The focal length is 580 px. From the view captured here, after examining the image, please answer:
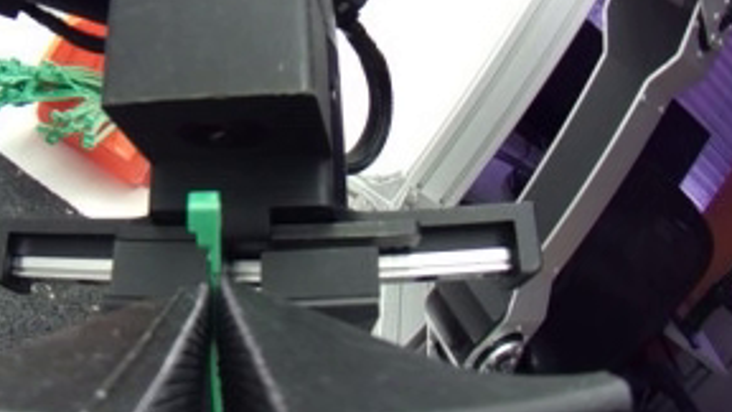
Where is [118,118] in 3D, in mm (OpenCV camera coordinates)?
(-49, -17, 105)

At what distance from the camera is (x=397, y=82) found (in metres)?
0.772

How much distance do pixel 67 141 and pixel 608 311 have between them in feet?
4.199

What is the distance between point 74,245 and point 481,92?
633mm

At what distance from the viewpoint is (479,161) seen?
0.770 meters

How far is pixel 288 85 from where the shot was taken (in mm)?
102

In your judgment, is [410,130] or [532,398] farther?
[410,130]

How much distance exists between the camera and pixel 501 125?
2.451 ft

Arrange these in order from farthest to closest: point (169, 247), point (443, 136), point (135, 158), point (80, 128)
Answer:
point (443, 136) → point (135, 158) → point (80, 128) → point (169, 247)

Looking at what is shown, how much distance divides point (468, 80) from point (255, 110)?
693 millimetres

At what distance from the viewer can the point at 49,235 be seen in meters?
0.153

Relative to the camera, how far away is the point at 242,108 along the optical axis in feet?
0.349

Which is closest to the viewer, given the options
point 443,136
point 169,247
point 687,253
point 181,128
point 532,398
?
point 532,398

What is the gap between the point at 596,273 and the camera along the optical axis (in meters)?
1.310

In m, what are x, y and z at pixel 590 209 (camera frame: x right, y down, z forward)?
(0.159, 0.006, 0.383)

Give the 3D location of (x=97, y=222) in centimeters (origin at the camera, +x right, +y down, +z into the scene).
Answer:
(-7.7, 0.6, 15.4)

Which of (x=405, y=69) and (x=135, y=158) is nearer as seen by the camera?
(x=135, y=158)

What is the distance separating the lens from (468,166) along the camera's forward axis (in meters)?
0.773

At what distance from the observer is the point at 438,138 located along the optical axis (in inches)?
29.78

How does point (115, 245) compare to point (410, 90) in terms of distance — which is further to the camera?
point (410, 90)

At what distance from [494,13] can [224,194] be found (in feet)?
2.206

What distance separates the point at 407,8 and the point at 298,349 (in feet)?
2.369

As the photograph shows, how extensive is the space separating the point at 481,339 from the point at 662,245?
1126 millimetres
